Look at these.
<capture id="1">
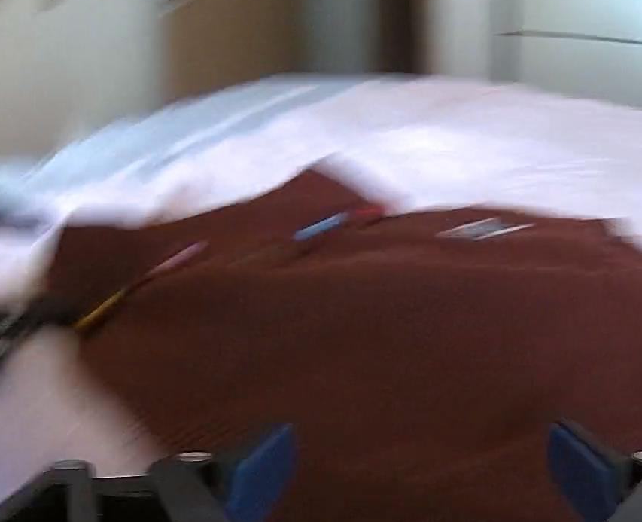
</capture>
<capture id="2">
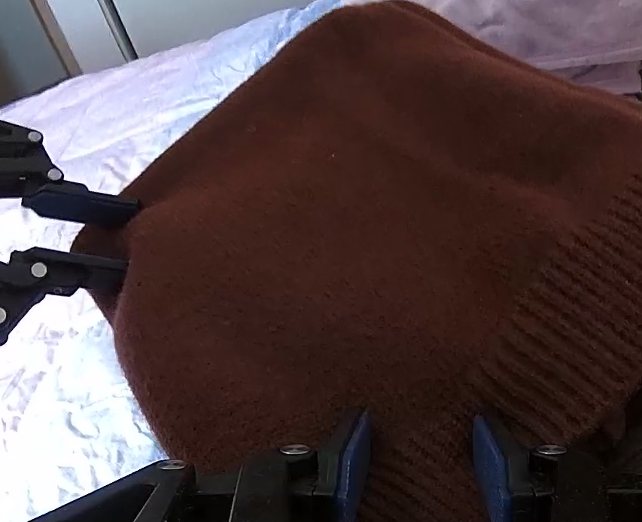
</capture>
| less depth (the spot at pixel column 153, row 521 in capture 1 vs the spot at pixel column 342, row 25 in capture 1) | The spot at pixel column 153, row 521 in capture 1 |
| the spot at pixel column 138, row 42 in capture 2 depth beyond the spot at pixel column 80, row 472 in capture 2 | 1.8m |
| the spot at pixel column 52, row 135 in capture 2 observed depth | 1.4m |
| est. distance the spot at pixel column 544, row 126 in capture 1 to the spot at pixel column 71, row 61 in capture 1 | 1.6m |
